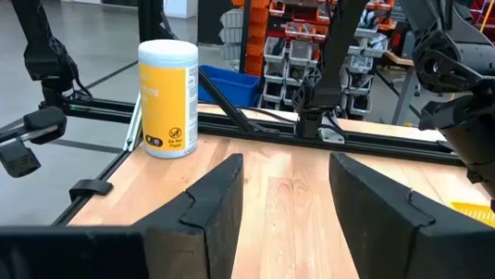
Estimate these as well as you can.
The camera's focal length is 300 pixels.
1. Report the depth value at the large white-topped yellow container at (167, 57).
20.1 in.
